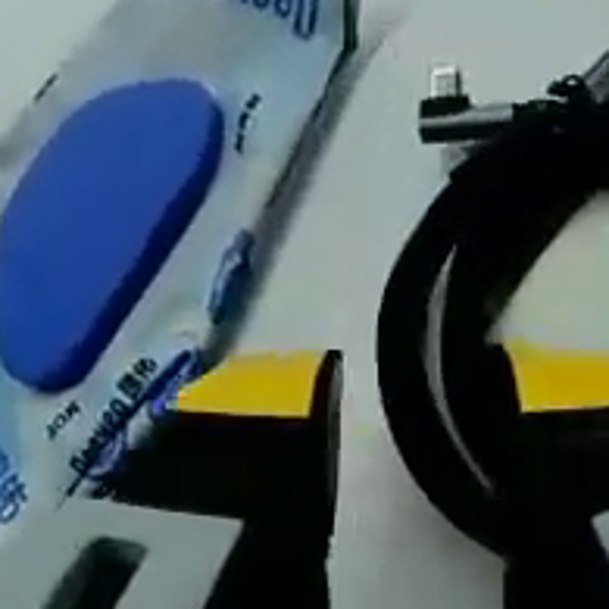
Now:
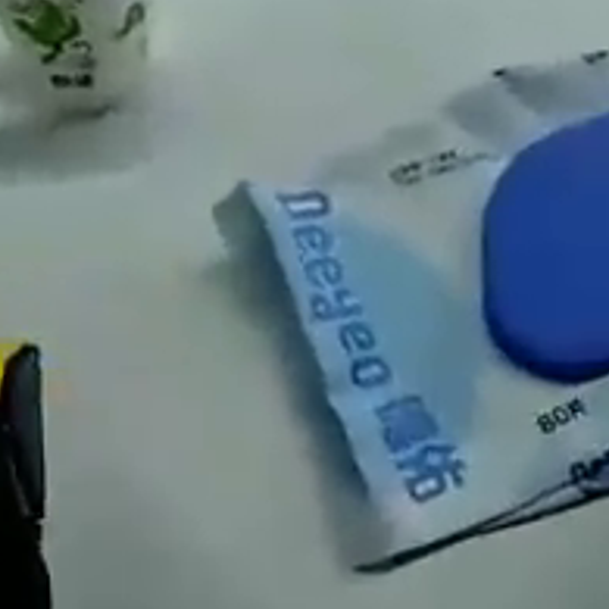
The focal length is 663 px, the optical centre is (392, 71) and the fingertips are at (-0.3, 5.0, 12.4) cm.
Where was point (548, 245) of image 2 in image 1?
[23, 281]
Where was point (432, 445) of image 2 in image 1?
[9, 476]
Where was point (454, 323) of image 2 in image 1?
out of view
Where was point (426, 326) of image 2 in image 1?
out of view
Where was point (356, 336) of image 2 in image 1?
out of view
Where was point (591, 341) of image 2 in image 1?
[58, 347]
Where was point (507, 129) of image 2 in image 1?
out of view
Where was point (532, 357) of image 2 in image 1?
[33, 379]
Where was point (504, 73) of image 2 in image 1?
out of view
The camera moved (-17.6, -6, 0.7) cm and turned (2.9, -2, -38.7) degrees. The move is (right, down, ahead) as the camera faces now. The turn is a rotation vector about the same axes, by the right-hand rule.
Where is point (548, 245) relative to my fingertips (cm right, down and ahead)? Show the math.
Match in image 1: (23, 281)
Lens distortion: too large to triangulate
Depth ≈ 17.8 cm
Right of the camera ≈ 4.4 cm
Down from the camera ≈ 4.9 cm
Offset = (right, down, depth) - fingertips = (4.4, 4.9, 17.8) - (-0.3, 5.0, 12.4) = (4.7, -0.1, 5.4) cm
Between the fingers? no
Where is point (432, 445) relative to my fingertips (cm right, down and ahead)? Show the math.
Match in image 1: (9, 476)
Lens distortion: too large to triangulate
Depth ≈ 14.2 cm
Right of the camera ≈ 1.0 cm
Down from the camera ≈ 9.0 cm
Offset = (right, down, depth) - fingertips = (1.0, 9.0, 14.2) - (-0.3, 5.0, 12.4) = (1.3, 4.0, 1.8) cm
Between the fingers? no
